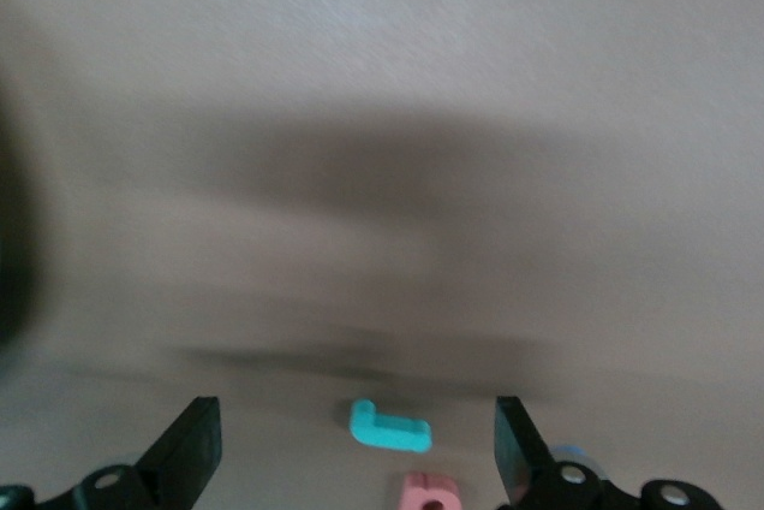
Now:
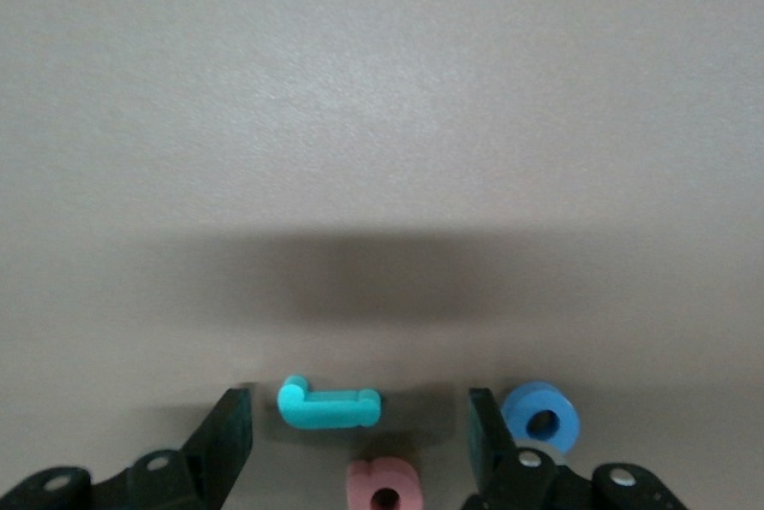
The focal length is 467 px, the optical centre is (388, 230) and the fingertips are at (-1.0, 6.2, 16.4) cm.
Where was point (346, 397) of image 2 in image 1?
[405, 424]
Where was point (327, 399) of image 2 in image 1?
[390, 423]
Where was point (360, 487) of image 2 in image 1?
[414, 497]
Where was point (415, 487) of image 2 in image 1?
[457, 501]
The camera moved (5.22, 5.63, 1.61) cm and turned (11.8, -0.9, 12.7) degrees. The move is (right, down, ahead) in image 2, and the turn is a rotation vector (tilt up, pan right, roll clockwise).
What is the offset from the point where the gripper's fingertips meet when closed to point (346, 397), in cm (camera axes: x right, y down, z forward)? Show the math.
Same point in image 1: (405, 424)
Lens distortion: small
With the camera's turn undone = (405, 424) rotated by (-11.8, 0.9, -12.7) degrees = (473, 538)
Shift in y = 538 − 397 = 141 px
Pixels from centre = 538 − 230 = 308 px
Depth = (focal length × move down − pixels from centre × move ahead) / shift = (467 × 5.63 − 308 × 1.61) / 141 = (2629.21 − 495.88) / 141 = 2133.33 / 141 = 15.1 cm
Right of the camera = (x − centre x) × depth / focal length = (346 − 388) × 15.1 / 467 = -1.4 cm
Down from the camera = (y − centre y) × depth / focal length = (397 − 230) × 15.1 / 467 = 5.4 cm
Offset = (right, down, depth) − fingertips = (-1.4, 5.4, 15.1) − (-1.0, 6.2, 16.4) = (-0.4, -0.8, -1.3) cm
If I closed now, would that point be between the fingertips? yes
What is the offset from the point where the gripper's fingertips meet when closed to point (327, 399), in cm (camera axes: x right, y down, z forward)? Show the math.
Same point in image 1: (390, 423)
Lens distortion: small
With the camera's turn undone = (390, 423) rotated by (-11.8, 0.9, -12.7) degrees = (457, 541)
Shift in y = 541 − 399 = 142 px
Pixels from centre = 541 − 230 = 311 px
Depth = (focal length × move down − pixels from centre × move ahead) / shift = (467 × 5.63 − 311 × 1.61) / 142 = (2629.21 − 500.71) / 142 = 2128.5 / 142 = 15.0 cm
Right of the camera = (x − centre x) × depth / focal length = (327 − 388) × 15.0 / 467 = -2.0 cm
Down from the camera = (y − centre y) × depth / focal length = (399 − 230) × 15.0 / 467 = 5.4 cm
Offset = (right, down, depth) − fingertips = (-2.0, 5.4, 15.0) − (-1.0, 6.2, 16.4) = (-1.0, -0.8, -1.4) cm
If I closed now, would that point be between the fingertips? yes
